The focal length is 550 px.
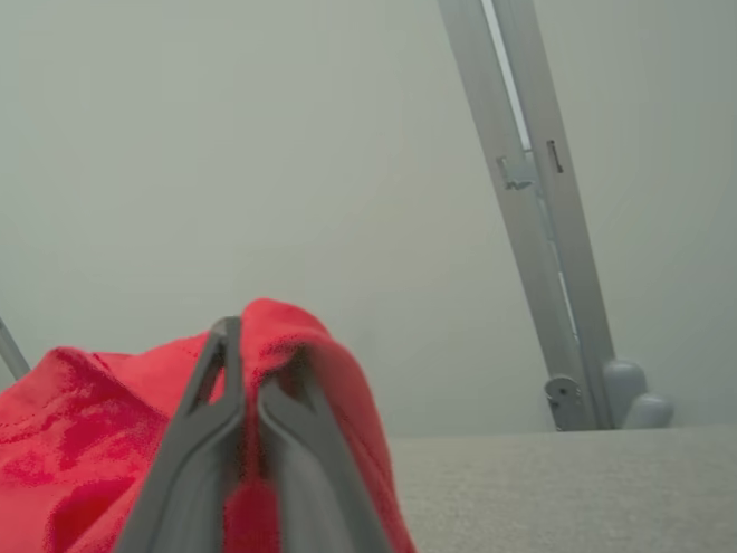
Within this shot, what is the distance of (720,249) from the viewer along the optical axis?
2.003ft

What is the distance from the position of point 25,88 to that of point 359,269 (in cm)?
54.4

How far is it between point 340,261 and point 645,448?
397 mm

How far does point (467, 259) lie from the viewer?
2.191ft

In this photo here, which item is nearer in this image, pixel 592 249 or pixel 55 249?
pixel 592 249

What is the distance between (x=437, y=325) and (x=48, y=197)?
2.010 ft

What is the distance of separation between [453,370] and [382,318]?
0.351 ft

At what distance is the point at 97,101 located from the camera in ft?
2.266

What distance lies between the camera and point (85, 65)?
2.204ft

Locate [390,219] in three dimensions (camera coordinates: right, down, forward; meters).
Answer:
(0.024, -0.065, 0.668)

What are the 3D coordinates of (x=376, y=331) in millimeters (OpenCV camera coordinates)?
(10, 72, 739)

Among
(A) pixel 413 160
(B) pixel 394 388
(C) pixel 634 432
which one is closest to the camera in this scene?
(C) pixel 634 432

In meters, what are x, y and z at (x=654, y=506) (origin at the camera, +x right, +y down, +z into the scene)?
(0.151, 0.125, 0.336)

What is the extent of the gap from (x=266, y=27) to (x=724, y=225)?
0.488 meters

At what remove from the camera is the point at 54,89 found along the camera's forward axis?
70.2 centimetres

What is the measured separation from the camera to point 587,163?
60.7 cm

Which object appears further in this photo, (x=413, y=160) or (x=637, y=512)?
(x=413, y=160)

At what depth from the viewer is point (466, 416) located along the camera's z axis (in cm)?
75.4

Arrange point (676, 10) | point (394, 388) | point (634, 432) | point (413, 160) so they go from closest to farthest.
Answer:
point (634, 432), point (676, 10), point (413, 160), point (394, 388)

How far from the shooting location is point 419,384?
2.481ft

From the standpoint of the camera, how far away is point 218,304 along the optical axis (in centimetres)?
78.9

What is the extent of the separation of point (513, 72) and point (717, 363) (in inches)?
14.44

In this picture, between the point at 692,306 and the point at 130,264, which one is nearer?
the point at 692,306
